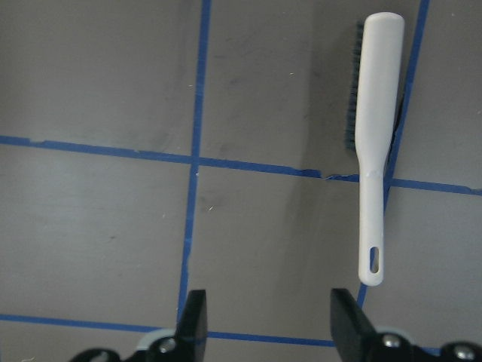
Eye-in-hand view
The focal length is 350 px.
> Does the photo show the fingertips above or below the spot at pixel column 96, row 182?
The fingertips appear below the spot at pixel column 96, row 182 in the photo.
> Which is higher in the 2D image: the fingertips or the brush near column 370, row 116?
In the 2D image, the brush near column 370, row 116 appears higher than the fingertips.
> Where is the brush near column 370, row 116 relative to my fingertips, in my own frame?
11.7 centimetres right, 10.4 centimetres up and 21.0 centimetres forward from the fingertips.
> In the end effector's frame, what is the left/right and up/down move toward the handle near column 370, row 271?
The sideways and vertical offset from the gripper's axis to the handle near column 370, row 271 is 12.3 centimetres right and 5.9 centimetres down.
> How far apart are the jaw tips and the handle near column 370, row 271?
I estimate 24.8 centimetres.
